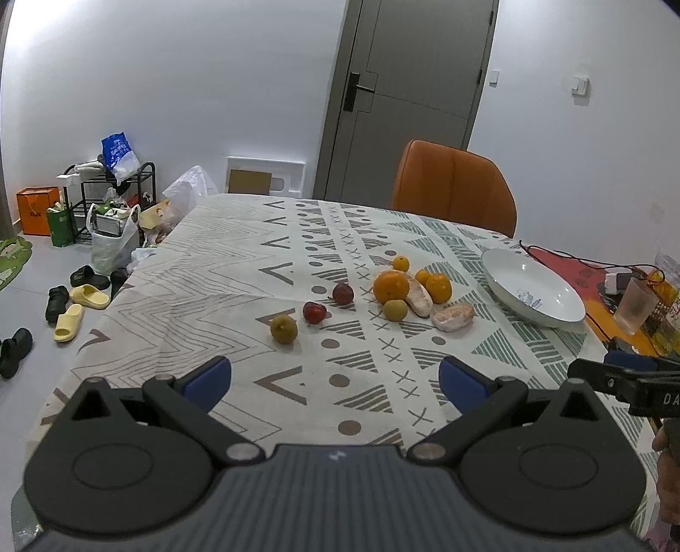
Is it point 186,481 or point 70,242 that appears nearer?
point 186,481

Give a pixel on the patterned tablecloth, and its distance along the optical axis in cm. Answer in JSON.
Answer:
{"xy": [238, 272], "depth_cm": 37.9}

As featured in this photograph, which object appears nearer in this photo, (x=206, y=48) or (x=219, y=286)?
(x=219, y=286)

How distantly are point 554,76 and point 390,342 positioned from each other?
148.6 centimetres

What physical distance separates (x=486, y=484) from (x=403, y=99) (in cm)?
191.7

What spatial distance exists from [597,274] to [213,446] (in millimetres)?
1020

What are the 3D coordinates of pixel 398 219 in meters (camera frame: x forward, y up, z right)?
(0.650, 0.118, 0.121)

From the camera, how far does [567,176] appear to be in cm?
100.4

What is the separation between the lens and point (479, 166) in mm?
953

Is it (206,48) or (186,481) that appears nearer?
(186,481)

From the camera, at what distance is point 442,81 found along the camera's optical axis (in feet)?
5.112

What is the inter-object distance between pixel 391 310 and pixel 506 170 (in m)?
1.455

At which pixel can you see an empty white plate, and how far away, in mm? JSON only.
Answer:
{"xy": [532, 287], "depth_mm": 499}

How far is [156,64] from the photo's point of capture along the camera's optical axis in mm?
1299

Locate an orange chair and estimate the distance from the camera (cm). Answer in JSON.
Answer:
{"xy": [453, 184], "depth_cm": 95.9}

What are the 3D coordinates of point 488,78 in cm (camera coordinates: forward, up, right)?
(149.8, 120.1, 89.5)

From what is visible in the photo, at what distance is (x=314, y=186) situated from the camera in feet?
6.036

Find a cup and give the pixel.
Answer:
[635, 306]

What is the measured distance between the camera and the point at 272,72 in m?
1.460

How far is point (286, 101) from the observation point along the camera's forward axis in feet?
5.119

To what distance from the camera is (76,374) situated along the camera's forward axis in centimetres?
19.8
